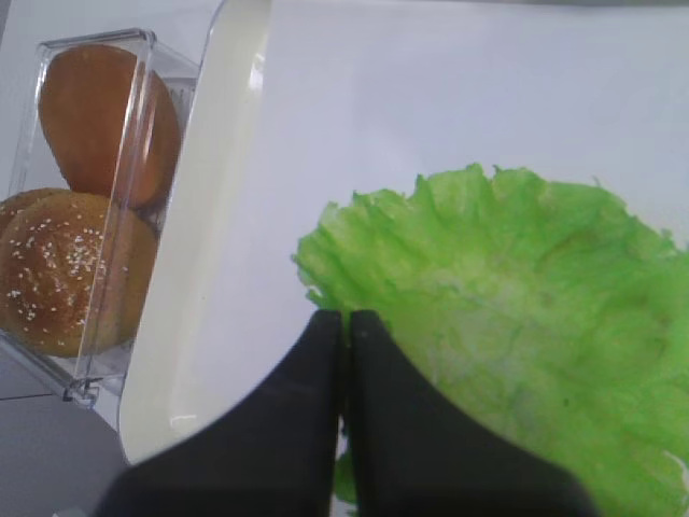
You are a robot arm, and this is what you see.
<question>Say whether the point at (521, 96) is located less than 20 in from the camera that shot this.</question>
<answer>Yep</answer>
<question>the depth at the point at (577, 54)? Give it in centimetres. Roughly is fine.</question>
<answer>~18 cm</answer>
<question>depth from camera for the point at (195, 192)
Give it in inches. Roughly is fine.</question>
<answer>~11 in</answer>
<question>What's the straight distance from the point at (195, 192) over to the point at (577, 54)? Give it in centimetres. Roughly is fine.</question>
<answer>~19 cm</answer>
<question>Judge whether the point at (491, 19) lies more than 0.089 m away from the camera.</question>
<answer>Yep</answer>
